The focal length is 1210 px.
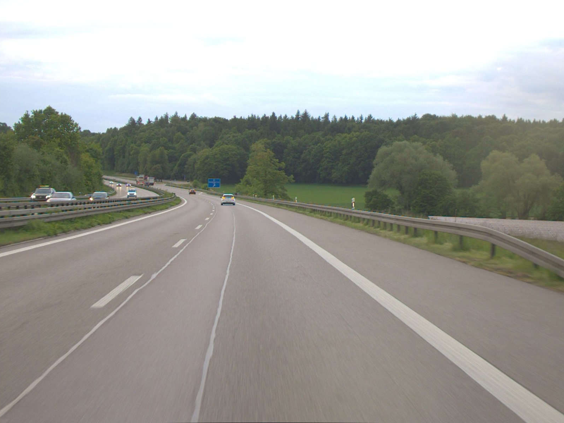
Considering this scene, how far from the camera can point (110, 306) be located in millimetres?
15832

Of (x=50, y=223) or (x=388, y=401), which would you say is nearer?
(x=388, y=401)

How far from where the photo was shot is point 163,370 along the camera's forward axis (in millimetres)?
10216

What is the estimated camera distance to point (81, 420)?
7.95 meters

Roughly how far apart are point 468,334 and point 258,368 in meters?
3.48

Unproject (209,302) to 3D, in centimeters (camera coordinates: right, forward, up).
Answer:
(-98, 1646, -123)

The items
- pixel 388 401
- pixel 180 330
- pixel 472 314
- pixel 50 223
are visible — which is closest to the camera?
pixel 388 401

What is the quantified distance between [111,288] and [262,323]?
5.42 metres

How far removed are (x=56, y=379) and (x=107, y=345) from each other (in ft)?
7.04

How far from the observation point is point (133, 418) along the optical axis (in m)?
8.01

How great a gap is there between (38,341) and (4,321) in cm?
195

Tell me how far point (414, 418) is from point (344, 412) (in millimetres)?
482

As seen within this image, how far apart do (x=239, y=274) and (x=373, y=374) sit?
11.9 meters

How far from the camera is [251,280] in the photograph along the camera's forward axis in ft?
67.3

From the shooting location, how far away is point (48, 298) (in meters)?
16.8

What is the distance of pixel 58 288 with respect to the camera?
18.4 meters

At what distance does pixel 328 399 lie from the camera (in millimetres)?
8903

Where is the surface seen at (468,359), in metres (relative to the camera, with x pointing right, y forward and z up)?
(1.71, 11.10, -1.34)

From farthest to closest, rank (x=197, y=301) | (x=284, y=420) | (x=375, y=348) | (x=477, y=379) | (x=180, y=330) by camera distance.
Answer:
(x=197, y=301) → (x=180, y=330) → (x=375, y=348) → (x=477, y=379) → (x=284, y=420)

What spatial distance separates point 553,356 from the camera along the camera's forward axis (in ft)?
36.8

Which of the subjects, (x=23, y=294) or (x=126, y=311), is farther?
(x=23, y=294)

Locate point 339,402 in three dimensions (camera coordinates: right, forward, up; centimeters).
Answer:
(42, 878, -137)
